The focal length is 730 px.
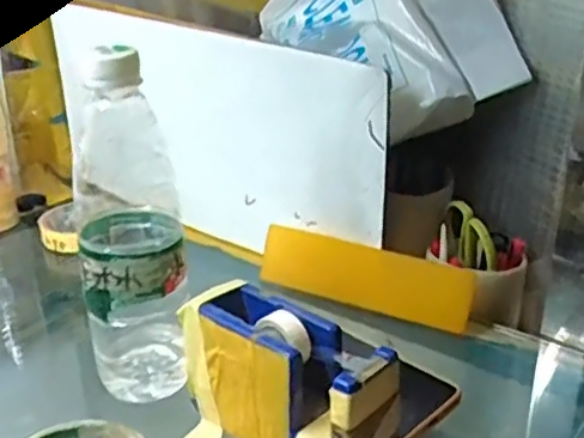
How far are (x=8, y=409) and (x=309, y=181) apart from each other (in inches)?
16.25

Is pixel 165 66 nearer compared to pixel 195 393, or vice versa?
pixel 195 393

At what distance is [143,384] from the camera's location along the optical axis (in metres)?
0.506

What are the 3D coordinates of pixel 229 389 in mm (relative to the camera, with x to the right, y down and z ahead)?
(-38, 102, 440)

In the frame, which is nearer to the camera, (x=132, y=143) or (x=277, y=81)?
(x=132, y=143)

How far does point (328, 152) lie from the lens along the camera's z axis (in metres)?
0.605

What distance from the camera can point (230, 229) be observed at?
0.716 meters

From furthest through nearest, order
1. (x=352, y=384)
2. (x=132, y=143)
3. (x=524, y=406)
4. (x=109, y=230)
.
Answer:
(x=524, y=406), (x=109, y=230), (x=132, y=143), (x=352, y=384)

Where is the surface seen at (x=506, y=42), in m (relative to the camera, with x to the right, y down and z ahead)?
(0.176, -0.145, 0.591)

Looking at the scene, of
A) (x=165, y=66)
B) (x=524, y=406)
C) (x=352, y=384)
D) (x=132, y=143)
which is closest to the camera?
(x=352, y=384)

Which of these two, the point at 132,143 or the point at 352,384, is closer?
the point at 352,384

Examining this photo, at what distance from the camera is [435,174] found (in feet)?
2.123

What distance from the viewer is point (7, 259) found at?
2.679 feet

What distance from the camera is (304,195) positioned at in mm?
646

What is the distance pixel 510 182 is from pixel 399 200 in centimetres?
9.9

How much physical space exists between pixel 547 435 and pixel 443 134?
0.264 metres

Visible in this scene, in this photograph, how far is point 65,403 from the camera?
2.613ft

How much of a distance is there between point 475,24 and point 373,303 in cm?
24.1

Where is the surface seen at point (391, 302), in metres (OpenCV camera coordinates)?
(0.081, 0.067, 0.586)

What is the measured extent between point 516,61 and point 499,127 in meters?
0.059

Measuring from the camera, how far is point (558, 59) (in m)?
0.553

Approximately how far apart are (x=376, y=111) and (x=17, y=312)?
503 millimetres

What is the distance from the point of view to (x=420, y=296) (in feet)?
1.894
